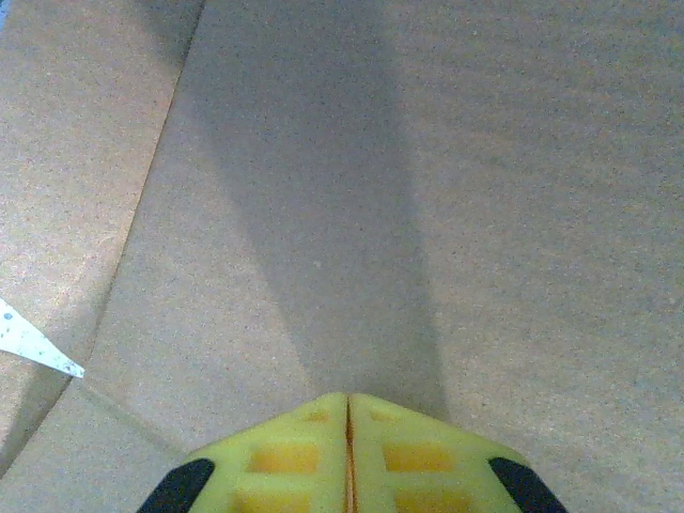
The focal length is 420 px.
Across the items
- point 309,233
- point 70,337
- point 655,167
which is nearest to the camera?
point 655,167

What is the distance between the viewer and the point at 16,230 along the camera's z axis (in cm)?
14.6

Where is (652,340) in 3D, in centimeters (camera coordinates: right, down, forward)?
(5.8, 1.5, 7.8)

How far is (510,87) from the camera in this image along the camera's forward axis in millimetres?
91

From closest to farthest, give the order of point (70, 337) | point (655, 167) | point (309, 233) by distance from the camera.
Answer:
point (655, 167), point (309, 233), point (70, 337)

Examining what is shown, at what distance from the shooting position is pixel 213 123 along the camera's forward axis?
0.12m

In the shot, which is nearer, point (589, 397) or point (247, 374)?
point (589, 397)

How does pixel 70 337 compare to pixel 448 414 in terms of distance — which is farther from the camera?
pixel 70 337

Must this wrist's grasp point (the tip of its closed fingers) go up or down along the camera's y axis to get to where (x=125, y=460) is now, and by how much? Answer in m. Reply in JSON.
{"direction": "down", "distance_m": 0.024}

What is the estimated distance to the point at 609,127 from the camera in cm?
8.3

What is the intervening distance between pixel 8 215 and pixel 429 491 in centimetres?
16.8

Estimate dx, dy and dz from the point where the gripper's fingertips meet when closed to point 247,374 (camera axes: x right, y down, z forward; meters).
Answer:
(-0.026, -0.005, 0.015)

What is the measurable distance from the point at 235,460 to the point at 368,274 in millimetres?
50

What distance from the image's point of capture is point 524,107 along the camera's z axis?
0.09 m

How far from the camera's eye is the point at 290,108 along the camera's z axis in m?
0.11

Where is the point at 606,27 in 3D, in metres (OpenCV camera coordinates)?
(0.054, -0.048, 0.085)

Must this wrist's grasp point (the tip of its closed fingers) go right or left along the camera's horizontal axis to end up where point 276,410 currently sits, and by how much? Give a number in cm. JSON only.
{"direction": "left", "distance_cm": 1.8}

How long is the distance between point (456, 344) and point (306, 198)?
5.1 cm

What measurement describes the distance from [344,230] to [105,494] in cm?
10.6

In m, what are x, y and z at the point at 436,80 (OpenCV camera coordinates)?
(0.022, -0.042, 0.097)

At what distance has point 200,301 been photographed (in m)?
0.12

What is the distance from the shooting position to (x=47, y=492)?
13.1 centimetres

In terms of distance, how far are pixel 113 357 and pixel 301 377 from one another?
0.06 m

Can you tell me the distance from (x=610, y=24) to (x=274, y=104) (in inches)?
3.09

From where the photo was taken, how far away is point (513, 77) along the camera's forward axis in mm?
90

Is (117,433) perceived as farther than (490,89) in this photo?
Yes

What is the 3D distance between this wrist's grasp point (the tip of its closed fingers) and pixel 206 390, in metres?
0.04
